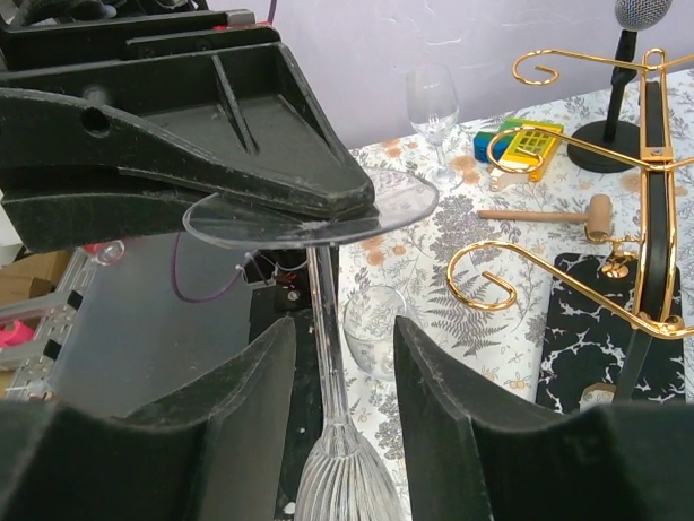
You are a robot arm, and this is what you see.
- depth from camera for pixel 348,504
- 135 millimeters
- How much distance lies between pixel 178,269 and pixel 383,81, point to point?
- 522 millimeters
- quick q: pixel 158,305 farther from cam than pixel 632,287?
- Yes
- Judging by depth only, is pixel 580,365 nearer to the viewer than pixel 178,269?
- Yes
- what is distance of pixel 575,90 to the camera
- 840 millimeters
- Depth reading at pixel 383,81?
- 835 millimeters
